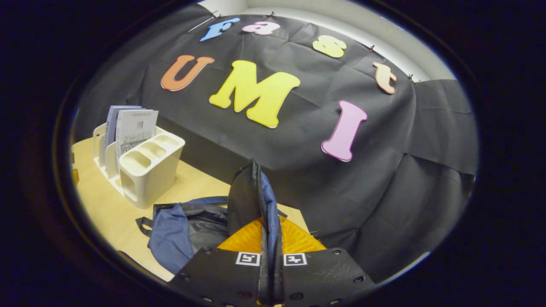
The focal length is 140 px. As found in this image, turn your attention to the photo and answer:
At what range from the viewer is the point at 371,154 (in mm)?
547

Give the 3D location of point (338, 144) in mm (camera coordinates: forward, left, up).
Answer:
(542, -292, 107)

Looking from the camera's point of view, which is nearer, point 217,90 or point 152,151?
point 152,151

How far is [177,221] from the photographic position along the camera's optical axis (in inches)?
11.08

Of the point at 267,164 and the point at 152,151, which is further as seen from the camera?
the point at 267,164

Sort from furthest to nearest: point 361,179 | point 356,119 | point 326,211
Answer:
point 326,211 → point 361,179 → point 356,119

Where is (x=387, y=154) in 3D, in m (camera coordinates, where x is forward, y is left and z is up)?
(0.524, -0.589, 0.067)

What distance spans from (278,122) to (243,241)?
56.1cm

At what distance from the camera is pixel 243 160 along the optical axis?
0.612m

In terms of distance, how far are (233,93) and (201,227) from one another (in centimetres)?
62.6

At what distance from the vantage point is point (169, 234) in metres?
0.230

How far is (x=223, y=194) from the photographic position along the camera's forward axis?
57.4 cm

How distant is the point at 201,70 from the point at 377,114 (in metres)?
0.959

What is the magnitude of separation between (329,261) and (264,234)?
58 mm

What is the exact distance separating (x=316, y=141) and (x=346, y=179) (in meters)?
0.252

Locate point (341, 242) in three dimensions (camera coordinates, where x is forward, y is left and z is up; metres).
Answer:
(0.662, -0.443, -0.535)

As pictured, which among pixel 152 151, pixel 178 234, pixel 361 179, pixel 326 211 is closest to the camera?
pixel 178 234

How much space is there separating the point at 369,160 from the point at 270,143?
485 millimetres

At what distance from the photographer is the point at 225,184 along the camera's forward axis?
2.177ft

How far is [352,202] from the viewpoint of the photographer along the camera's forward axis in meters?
0.613

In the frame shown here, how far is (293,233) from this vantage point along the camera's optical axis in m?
0.099

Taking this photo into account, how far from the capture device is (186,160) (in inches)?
25.50
